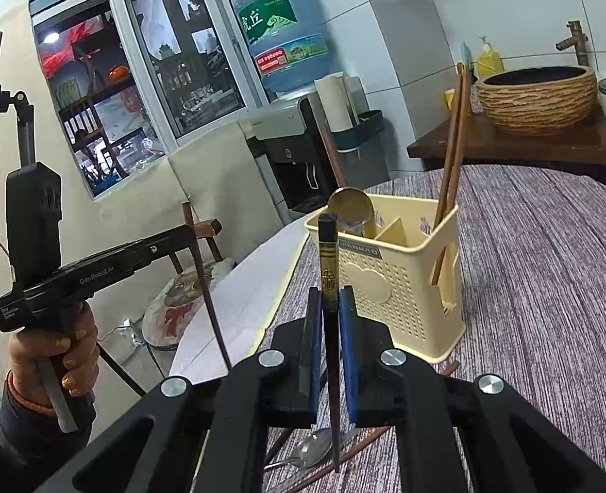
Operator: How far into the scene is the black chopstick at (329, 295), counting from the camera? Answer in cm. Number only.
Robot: 10.8
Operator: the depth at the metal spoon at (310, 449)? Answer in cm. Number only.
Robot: 25.5
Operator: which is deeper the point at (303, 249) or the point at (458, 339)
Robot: point at (303, 249)
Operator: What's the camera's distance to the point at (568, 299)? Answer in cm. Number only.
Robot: 25.7
